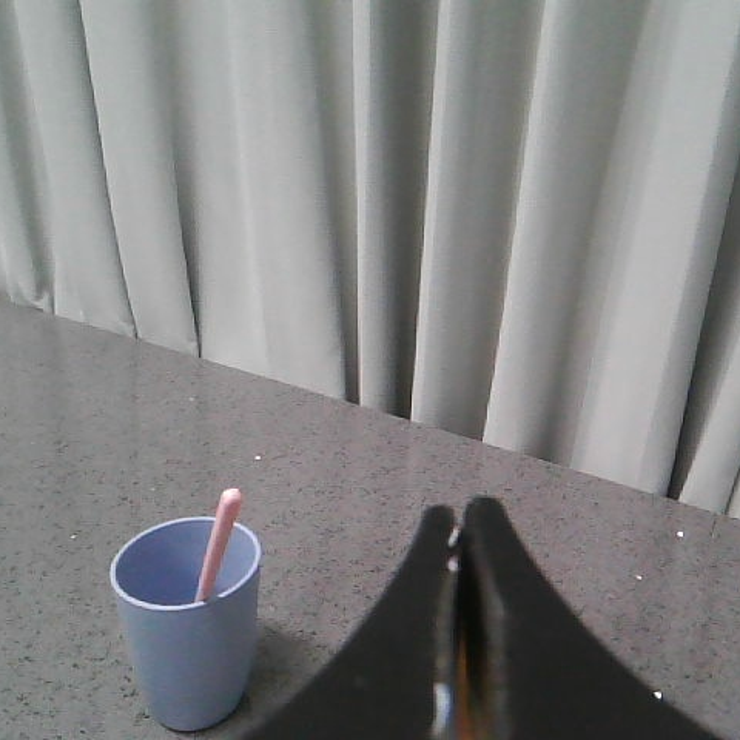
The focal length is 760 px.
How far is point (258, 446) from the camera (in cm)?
72.9
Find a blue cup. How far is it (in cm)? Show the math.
Position in the image: (190, 646)
Edge pixels: (122, 623), (256, 623)
Apparent size = 256 − 122 = 134 px
Physical size ≈ 7.0 cm
Distance = focal length × physical size ÷ apparent size = 760 × 7.0 ÷ 134 = 39.7 cm
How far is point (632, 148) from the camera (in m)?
0.642
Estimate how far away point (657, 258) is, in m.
0.642
